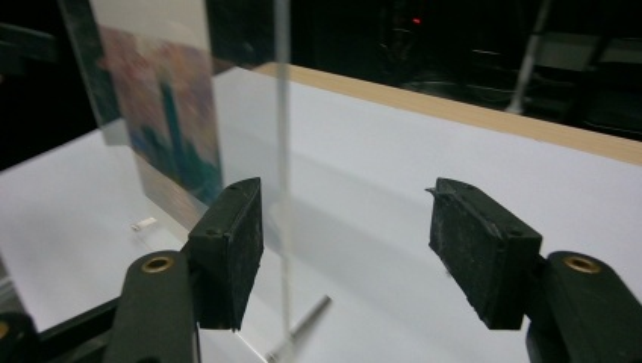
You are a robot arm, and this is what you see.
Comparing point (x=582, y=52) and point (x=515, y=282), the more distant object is point (x=582, y=52).
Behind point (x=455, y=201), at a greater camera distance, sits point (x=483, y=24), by 172 cm.
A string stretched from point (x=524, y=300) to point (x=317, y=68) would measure 206 cm.
